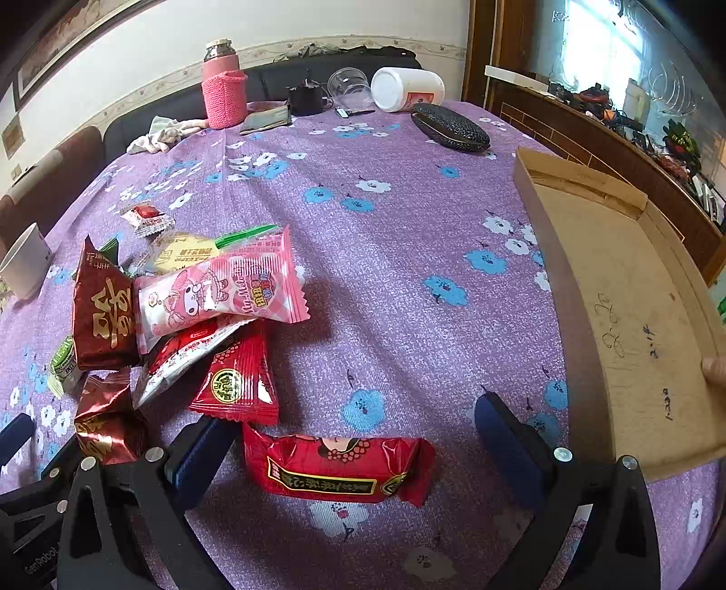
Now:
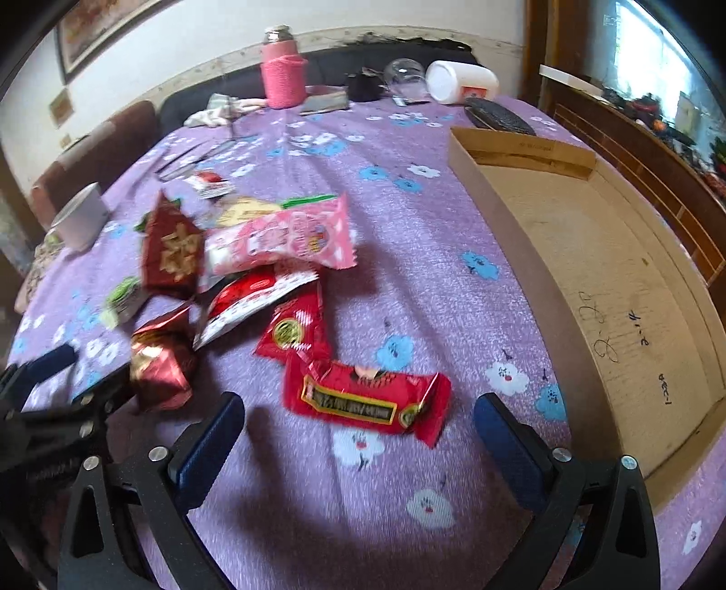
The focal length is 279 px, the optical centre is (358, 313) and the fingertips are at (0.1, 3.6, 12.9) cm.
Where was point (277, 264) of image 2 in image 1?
[219, 319]
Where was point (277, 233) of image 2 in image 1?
[215, 286]
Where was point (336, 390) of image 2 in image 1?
[305, 472]
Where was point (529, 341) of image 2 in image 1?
[509, 370]
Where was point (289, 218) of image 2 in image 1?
[227, 266]
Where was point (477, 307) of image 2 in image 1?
[448, 342]
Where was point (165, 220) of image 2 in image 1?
[93, 276]
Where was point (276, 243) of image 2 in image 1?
[216, 299]
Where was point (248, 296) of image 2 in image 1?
[187, 345]
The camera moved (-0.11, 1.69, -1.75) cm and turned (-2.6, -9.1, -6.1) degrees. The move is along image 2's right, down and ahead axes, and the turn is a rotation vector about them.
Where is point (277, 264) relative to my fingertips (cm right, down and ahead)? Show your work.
In image 1: (219, 319)
Lens distortion: small
Without the rotation = (219, 319) rotated by (2.6, 9.1, 6.1) degrees = (271, 295)
Disparity in y = 295 − 264 = 31 px
Pixels from centre = 295 − 313 = -18 px
Depth = (focal length × move down − pixels from centre × move ahead) / disparity = (279 × 1.69 − (-18) × (-1.75)) / 31 = (471.51 − 31.5) / 31 = 440.01 / 31 = 14.2 cm
Right of the camera ≈ -4.3 cm
Down from the camera ≈ -2.6 cm
Offset = (right, down, depth) − fingertips = (-4.3, -2.6, 14.2) − (0.1, 3.6, 12.9) = (-4.4, -6.2, 1.3) cm
Between the fingers? no
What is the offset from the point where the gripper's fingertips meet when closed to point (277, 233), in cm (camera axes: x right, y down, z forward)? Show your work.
In image 1: (215, 286)
Lens distortion: noticeable, but triangulation still works here
Without the rotation = (215, 286) rotated by (2.6, 9.1, 6.1) degrees = (270, 263)
Disparity in y = 263 − 233 = 30 px
Pixels from centre = 263 − 313 = -50 px
Depth = (focal length × move down − pixels from centre × move ahead) / disparity = (279 × 1.69 − (-50) × (-1.75)) / 30 = (471.51 − 87.5) / 30 = 384.01 / 30 = 12.8 cm
Right of the camera ≈ -4.0 cm
Down from the camera ≈ -3.9 cm
Offset = (right, down, depth) − fingertips = (-4.0, -3.9, 12.8) − (0.1, 3.6, 12.9) = (-4.1, -7.5, -0.1) cm
Between the fingers? no
